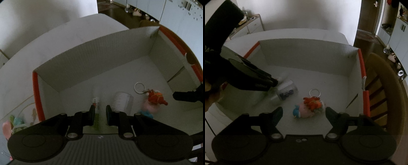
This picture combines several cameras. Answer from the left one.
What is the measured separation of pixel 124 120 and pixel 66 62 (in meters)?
0.130

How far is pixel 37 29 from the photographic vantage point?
719 millimetres

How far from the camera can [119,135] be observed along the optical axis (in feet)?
0.200

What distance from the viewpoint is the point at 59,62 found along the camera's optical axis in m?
0.145

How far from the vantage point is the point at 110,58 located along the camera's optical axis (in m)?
0.199

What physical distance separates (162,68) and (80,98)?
0.221 m

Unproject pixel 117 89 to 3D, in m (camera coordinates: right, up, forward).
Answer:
(0.038, -0.014, 0.214)

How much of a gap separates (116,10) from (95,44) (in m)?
2.294

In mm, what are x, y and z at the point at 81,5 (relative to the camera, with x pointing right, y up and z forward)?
(-215, 854, 756)

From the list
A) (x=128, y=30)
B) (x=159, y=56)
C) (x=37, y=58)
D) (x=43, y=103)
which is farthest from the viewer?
(x=37, y=58)

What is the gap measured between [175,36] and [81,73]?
358mm

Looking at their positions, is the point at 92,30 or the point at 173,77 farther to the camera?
the point at 92,30

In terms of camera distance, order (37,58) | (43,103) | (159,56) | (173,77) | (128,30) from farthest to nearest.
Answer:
(37,58)
(159,56)
(173,77)
(128,30)
(43,103)

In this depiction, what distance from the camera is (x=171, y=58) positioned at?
167mm

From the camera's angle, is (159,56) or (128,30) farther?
(159,56)

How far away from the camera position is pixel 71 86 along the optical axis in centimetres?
21.9

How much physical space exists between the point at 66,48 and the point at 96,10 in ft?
3.253

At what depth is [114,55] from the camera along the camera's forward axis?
0.638 feet

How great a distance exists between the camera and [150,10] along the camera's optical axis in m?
1.203

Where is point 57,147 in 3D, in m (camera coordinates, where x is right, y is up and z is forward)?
(-0.027, -0.039, 0.044)

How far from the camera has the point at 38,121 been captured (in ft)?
0.618

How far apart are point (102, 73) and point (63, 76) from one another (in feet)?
0.306
